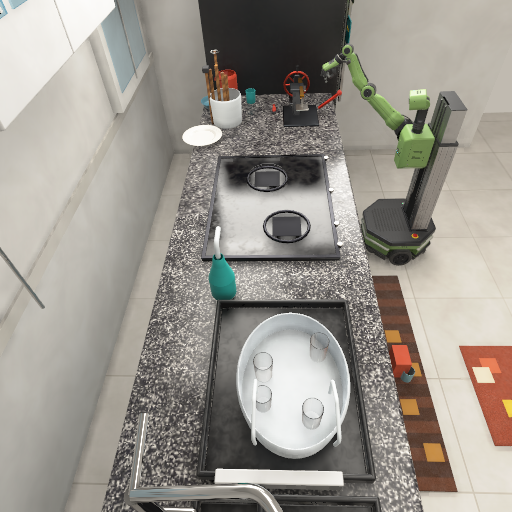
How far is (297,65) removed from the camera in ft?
8.790

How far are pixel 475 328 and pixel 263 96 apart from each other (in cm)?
220.2

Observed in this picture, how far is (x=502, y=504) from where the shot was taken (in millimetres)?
1910

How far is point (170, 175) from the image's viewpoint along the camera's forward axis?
12.769ft

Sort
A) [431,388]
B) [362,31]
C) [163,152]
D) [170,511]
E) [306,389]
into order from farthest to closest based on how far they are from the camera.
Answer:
[163,152] > [362,31] > [431,388] > [306,389] > [170,511]

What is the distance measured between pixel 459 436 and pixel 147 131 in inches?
121.87

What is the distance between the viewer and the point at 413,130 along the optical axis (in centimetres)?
240.2

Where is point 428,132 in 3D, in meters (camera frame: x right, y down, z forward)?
(1.059, -0.758, 2.403)

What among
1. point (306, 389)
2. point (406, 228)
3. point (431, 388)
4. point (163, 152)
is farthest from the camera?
point (163, 152)

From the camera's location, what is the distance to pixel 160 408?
1363mm

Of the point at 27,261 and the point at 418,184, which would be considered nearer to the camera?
the point at 27,261

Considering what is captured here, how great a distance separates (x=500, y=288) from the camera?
9.132 ft

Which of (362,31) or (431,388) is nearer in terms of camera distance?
(431,388)

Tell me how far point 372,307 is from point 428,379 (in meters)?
1.070

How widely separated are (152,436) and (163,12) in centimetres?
321.6

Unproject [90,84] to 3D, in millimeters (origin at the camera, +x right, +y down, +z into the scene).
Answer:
(-968, -1003, 2290)

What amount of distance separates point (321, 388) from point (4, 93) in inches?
53.51

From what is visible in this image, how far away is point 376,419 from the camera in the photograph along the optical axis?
130.6 cm

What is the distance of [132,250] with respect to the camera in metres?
2.937

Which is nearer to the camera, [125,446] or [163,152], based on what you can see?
[125,446]

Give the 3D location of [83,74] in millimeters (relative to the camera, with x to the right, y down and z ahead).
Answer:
(-972, -1023, 2208)

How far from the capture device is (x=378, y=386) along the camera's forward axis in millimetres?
1382

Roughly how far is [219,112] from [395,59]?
6.036 ft
